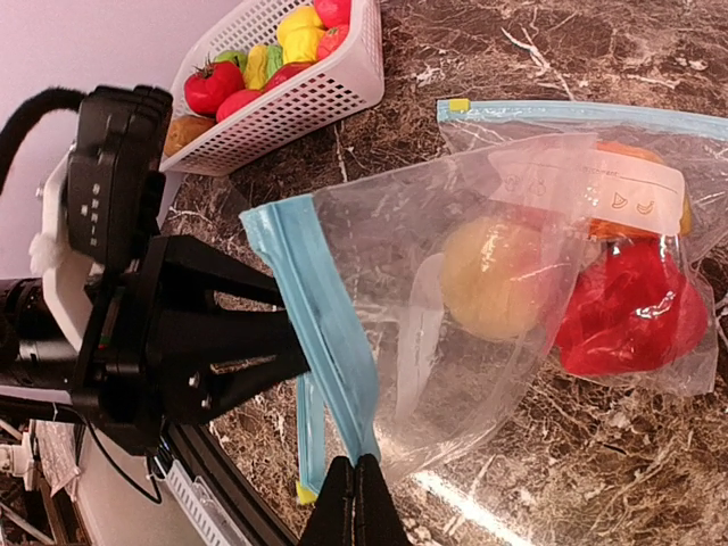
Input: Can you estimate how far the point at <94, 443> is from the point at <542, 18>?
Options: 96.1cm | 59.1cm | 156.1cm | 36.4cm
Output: 96.1cm
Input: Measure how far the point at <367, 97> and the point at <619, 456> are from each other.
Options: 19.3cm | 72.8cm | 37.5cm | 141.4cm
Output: 37.5cm
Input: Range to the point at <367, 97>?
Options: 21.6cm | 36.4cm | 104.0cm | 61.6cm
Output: 36.4cm
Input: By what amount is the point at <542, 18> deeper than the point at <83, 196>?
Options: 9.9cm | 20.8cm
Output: 20.8cm
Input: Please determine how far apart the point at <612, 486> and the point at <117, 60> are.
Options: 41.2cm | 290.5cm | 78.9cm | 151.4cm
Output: 78.9cm
